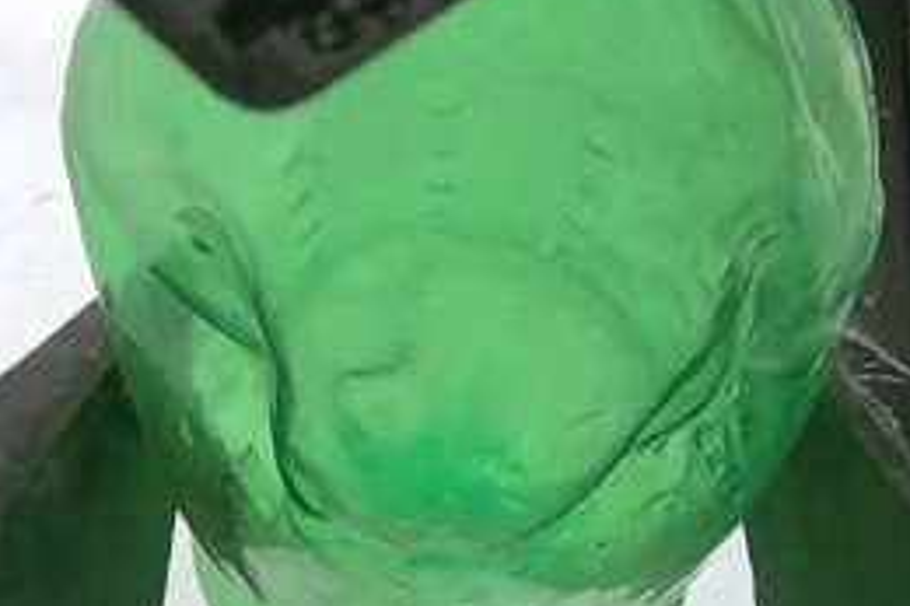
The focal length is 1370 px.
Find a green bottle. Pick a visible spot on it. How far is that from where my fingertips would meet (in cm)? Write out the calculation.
Where the fingertips would meet: at (467, 296), depth ≈ 14.9 cm
Green bottle: at (477, 324), depth ≈ 8.4 cm
Ahead = object depth − fingertip depth = 8.4 − 14.9 = -6.5 cm
Right of the fingertips ≈ 0.1 cm
Down from the fingertips ≈ -0.6 cm
Total distance = √(ahead² + right² + down²) = √((-6.5)² + 0.1² + (-0.6)²) = 6.5 cm
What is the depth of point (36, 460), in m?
0.09
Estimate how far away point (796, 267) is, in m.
0.09
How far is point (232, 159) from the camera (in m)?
0.09
